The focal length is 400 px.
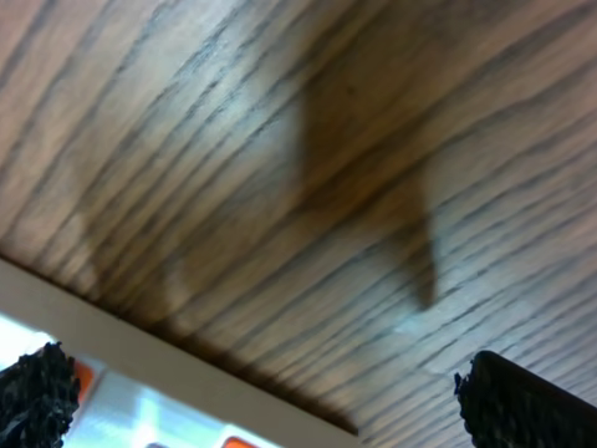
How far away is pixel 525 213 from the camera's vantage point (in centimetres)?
10.4

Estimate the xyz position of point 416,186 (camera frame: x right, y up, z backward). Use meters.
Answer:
(0.029, 0.009, -0.101)

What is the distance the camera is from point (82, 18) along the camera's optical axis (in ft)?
0.281

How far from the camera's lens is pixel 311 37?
0.288 ft

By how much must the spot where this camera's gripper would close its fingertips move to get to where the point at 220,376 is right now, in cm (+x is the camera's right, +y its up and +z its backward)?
(-1.7, -1.1, -2.4)

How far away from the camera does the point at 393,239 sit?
106mm

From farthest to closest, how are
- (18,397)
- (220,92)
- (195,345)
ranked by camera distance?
1. (195,345)
2. (220,92)
3. (18,397)

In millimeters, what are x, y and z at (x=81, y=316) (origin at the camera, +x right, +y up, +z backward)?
(-60, -26, -108)

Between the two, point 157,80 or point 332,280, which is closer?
point 157,80

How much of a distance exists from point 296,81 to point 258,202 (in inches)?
1.20

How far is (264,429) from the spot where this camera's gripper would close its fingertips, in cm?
2.8

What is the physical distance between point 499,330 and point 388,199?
0.052 metres

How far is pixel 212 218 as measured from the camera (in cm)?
10.4

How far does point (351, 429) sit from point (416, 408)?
0.022 m

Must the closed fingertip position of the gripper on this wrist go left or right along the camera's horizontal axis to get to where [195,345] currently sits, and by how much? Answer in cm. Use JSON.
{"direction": "left", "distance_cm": 2.5}

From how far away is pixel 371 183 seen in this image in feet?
0.330

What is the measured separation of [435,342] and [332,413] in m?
0.041

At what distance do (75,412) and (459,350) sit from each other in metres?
0.107

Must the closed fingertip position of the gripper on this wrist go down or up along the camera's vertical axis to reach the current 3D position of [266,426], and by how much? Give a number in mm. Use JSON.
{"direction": "down", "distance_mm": 22}

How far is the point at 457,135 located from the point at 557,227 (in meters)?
0.037

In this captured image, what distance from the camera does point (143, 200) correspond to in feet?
0.335

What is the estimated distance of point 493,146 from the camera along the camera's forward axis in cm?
9.7

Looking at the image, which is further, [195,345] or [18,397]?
[195,345]

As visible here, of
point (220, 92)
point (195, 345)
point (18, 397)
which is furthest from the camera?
point (195, 345)

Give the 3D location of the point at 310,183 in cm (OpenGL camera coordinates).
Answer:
(0.3, 1.0, -10.0)

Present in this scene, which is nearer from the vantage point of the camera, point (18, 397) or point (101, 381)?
point (18, 397)

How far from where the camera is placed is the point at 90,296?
11.3 cm
